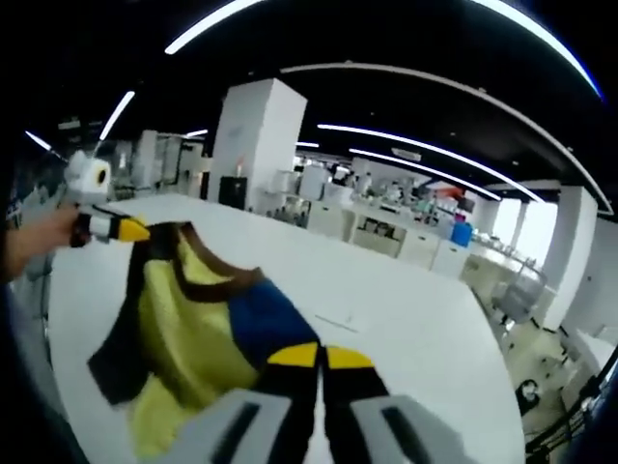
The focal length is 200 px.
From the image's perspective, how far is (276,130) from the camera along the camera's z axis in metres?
2.742

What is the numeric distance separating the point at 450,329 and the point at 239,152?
321.4cm

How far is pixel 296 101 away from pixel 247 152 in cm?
128.4

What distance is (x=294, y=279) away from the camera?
58.5 centimetres

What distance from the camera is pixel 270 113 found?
2.469 m

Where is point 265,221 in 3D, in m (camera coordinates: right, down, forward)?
(-0.290, -0.148, 1.086)

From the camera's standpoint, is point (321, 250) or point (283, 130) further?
point (283, 130)

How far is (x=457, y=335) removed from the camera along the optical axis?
435mm

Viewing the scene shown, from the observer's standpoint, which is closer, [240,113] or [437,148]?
[240,113]

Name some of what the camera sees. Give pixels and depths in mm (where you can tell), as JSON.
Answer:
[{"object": "table", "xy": [406, 319], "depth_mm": 491}, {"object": "garment", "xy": [193, 328]}]

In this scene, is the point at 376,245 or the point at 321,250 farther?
the point at 376,245

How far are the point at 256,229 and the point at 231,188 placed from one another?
2018 millimetres

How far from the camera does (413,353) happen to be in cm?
37.1

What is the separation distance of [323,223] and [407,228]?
1.019m

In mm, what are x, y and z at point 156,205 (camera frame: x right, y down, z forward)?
(-1101, -297, 1046)

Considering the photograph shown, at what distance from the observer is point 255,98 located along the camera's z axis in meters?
2.347

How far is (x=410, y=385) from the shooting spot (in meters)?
0.288

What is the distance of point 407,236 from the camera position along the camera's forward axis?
84.43 inches
